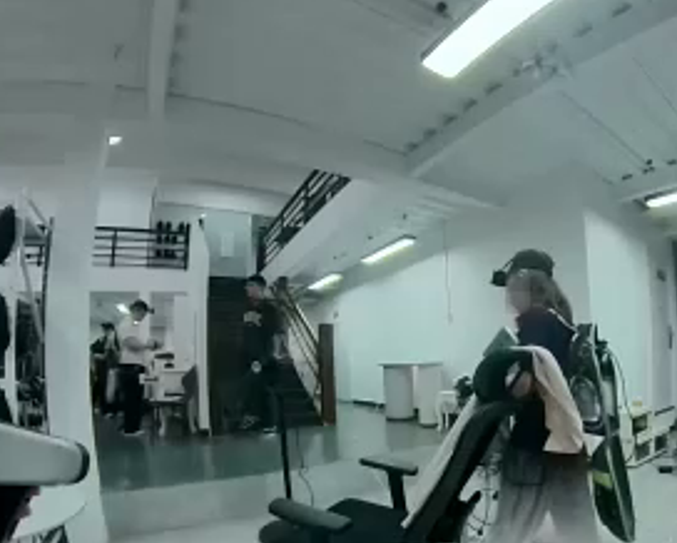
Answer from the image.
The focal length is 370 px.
Is point (576, 212) less than 5 m away from where the picture was taken? (yes/no)
Answer: yes
What distance is point (613, 467) from the camera at? (in m) Number only.
Answer: 0.9
does point (593, 225) sit closer to the lens than point (125, 514) does
(yes/no)
Answer: no
From the camera, how far is point (576, 143)? (in m) Number only.
Answer: 2.9
what is distance of point (275, 133) to the camera
(in m) Number only.
Answer: 3.0
Is point (454, 120) in excess of 1 m from the lens? (yes/no)
Answer: yes
Judging from the image, how far is point (275, 133) from point (576, 212)? (in m) Number only.
Answer: 2.7
I need the actual distance from point (125, 514) to point (613, 467), not the on-screen one. (in m) Number only.
Answer: 2.8
